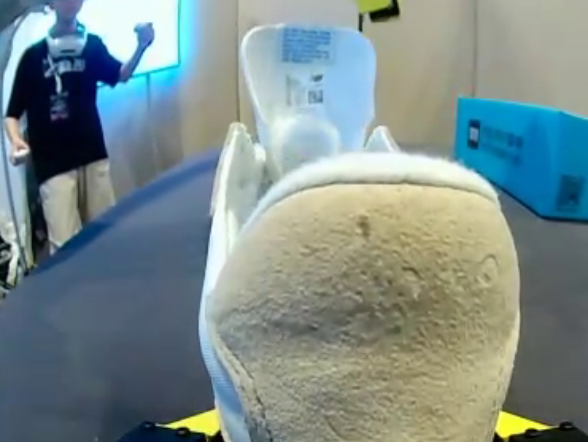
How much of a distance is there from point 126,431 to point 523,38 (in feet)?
6.967

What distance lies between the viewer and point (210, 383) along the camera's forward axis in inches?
6.17

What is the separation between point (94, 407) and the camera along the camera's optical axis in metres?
0.142

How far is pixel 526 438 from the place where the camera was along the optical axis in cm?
5.7

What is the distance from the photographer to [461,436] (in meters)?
0.049

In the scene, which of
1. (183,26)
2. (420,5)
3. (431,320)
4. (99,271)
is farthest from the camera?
(183,26)

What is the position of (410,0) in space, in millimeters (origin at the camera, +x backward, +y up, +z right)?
(-1378, 1165, 507)

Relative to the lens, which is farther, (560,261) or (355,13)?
(355,13)

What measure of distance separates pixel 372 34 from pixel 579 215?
144.1 centimetres

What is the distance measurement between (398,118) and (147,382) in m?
1.686

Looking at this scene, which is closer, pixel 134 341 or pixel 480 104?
pixel 134 341

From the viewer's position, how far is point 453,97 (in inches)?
62.63

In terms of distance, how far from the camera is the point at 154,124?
194.1 centimetres

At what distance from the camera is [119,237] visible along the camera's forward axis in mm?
381

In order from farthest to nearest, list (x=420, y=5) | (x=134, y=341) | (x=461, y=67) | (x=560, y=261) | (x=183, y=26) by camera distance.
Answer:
(x=183, y=26)
(x=461, y=67)
(x=420, y=5)
(x=560, y=261)
(x=134, y=341)

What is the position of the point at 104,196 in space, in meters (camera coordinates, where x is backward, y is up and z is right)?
(-1.323, 0.147, -0.849)

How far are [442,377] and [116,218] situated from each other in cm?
50.5

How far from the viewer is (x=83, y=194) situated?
1.278 m

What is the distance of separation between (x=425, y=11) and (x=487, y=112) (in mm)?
1328

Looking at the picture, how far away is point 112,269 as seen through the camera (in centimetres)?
30.0

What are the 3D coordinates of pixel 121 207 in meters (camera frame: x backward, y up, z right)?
(-0.514, 0.035, -0.292)

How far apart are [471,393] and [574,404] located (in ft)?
0.430
